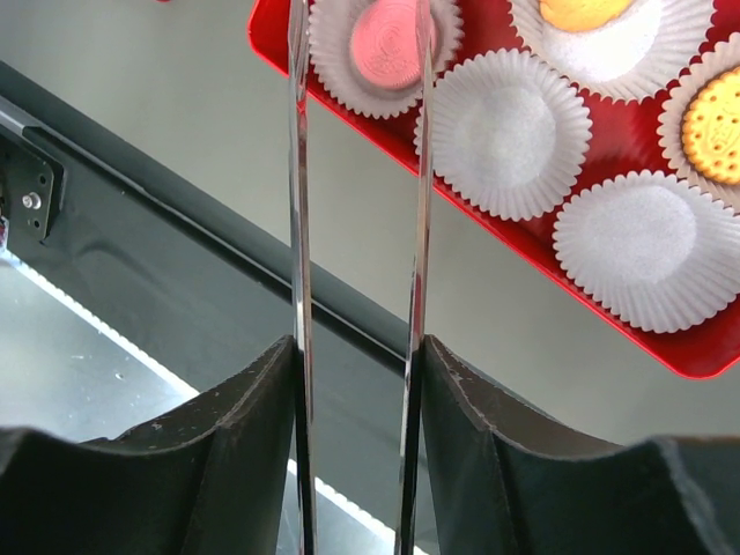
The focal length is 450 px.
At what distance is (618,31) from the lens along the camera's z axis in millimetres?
194

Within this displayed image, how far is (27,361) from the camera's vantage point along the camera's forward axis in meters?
0.436

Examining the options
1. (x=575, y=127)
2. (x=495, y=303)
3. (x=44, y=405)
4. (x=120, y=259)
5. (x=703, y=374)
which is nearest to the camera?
(x=703, y=374)

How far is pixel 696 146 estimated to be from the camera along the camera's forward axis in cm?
19.3

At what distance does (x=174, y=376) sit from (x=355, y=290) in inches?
7.05

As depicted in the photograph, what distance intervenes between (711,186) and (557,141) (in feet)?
0.220

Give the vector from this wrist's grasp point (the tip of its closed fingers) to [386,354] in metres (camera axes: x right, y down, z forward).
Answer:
(0.015, 0.028, 0.153)

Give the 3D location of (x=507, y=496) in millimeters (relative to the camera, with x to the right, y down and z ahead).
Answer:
(17, 27, 57)

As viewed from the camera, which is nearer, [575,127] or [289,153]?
[575,127]

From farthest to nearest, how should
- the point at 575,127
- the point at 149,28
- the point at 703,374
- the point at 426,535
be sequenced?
the point at 426,535, the point at 149,28, the point at 575,127, the point at 703,374

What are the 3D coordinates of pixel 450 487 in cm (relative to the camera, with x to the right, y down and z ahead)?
(1.7, 4.3, 9.4)

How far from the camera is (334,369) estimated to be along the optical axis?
1.022ft

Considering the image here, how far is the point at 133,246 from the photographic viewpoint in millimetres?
346

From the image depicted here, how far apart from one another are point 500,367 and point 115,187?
0.305 m

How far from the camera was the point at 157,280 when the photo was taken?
0.345 m

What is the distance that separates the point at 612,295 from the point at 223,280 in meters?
0.246

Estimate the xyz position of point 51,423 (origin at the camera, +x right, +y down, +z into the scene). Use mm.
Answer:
(-318, 142, 447)

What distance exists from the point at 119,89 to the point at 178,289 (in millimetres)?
147

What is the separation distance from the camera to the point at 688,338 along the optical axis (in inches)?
7.84

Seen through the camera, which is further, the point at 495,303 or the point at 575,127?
the point at 495,303

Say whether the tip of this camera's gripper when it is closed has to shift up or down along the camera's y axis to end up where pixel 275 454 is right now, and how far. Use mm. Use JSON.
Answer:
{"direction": "down", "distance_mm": 20}

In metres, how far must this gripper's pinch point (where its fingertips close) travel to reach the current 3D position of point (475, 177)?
0.116

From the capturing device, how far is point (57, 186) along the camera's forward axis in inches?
13.89

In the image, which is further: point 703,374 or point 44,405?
point 44,405

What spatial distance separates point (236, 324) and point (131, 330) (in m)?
0.106

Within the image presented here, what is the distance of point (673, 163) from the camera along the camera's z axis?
0.186m

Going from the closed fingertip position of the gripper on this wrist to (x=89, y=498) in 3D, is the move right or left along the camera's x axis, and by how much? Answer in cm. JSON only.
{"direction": "left", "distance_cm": 2.1}
